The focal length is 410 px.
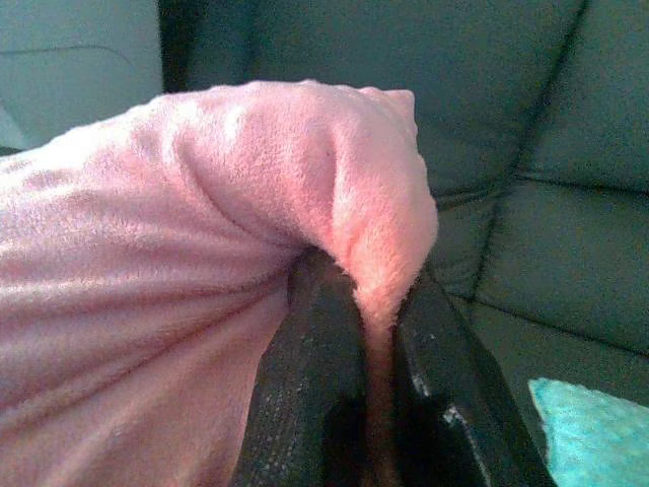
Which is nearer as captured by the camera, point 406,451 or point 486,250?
point 406,451

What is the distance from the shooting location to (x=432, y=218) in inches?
3.02

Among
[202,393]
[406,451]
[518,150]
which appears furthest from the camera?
[518,150]

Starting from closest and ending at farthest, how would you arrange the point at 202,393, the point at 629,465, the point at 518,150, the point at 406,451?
the point at 406,451, the point at 202,393, the point at 629,465, the point at 518,150

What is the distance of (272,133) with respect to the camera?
0.292 feet

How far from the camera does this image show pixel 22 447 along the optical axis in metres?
0.072

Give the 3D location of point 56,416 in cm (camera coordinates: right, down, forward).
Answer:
(-5.0, 3.3, 7.5)

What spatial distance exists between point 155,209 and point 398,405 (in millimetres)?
66

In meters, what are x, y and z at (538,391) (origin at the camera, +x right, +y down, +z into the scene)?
(0.260, 0.190, 0.498)

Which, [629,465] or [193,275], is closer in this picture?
[193,275]

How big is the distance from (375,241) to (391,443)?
0.033 metres

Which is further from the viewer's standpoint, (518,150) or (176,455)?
(518,150)

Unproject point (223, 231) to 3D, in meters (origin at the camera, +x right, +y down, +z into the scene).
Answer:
(-0.024, -0.001, 0.095)

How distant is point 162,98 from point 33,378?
80 mm

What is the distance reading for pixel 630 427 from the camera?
0.409 metres

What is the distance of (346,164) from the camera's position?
3.12 inches

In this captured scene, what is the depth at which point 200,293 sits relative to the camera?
0.094 metres

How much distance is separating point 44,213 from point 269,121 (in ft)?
0.176

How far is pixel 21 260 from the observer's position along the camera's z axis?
8.3 centimetres

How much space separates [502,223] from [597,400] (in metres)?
0.335

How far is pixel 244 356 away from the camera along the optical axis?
0.306 ft

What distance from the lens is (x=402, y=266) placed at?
0.069 meters

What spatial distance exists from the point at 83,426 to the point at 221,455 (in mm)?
26
